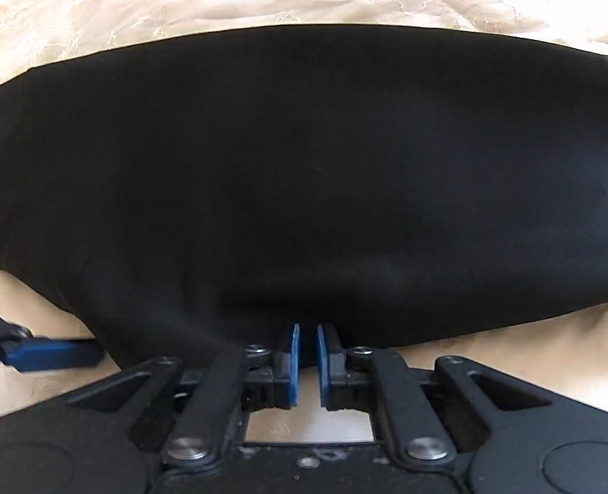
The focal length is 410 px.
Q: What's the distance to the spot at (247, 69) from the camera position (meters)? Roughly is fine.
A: Estimated at 0.15 meters.
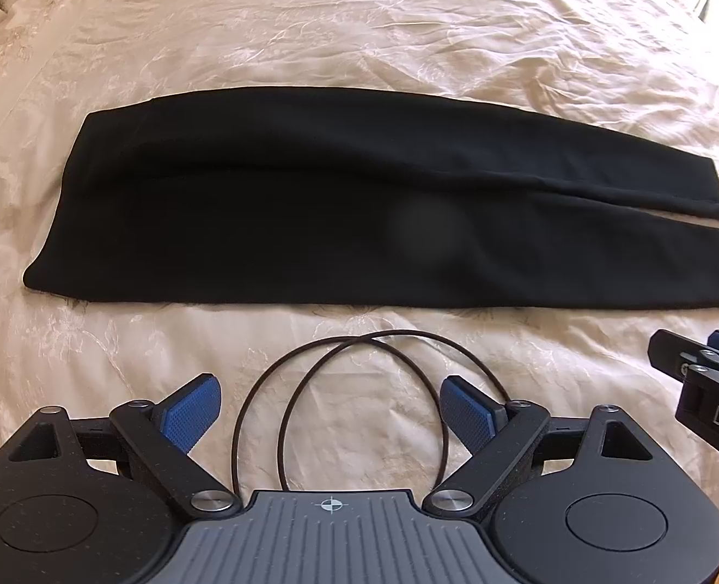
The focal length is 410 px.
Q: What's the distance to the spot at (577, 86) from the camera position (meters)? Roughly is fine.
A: Estimated at 0.41 meters.
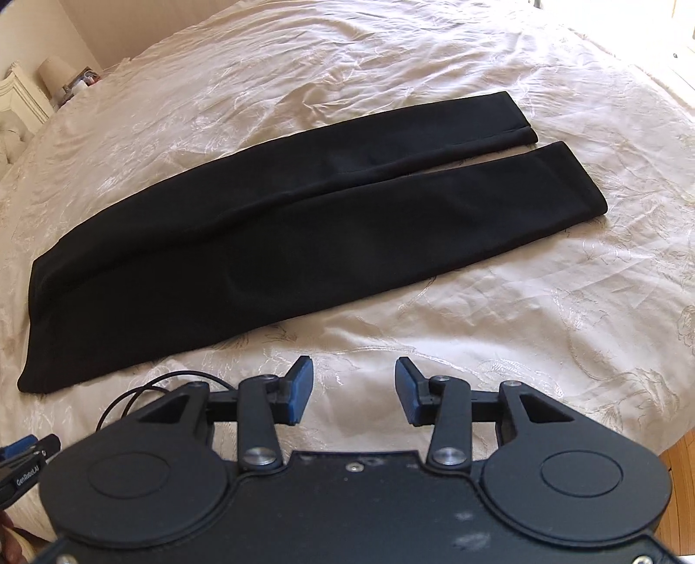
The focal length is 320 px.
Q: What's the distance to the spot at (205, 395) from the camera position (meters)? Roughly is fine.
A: Estimated at 0.08 meters.
